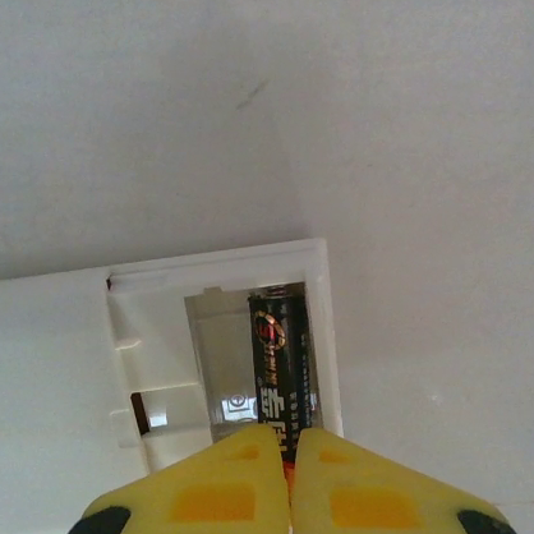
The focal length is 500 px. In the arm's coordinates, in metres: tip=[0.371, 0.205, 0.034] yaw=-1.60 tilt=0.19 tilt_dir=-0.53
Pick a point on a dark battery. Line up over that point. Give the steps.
Dark battery: pixel (286, 351)
Going straight down, the gripper lands at: (286, 404)
Offset right in the picture: about -0.002 m
Offset up in the picture: about 0.022 m
Picture right, in the arm's axes = (cos(yaw), sin(yaw)) = (cos(-1.60), sin(-1.60)) = (-0.029, -1.000)
Picture up, in the arm's axes = (-sin(yaw), cos(yaw)) = (1.000, -0.029)
Move = offset right * picture right + offset up * picture up = -0.002 * (-0.029, -1.000) + 0.022 * (1.000, -0.029) = (0.022, 0.001) m
Goal = tip + move = (0.371, 0.205) + (0.022, 0.001) = (0.393, 0.206) m
Distance to move = sqrt(0.022^2 + 0.001^2) = 0.022 m
Lined up to begin with (within 0.02 m)? 0.022 >= 0.02, so no
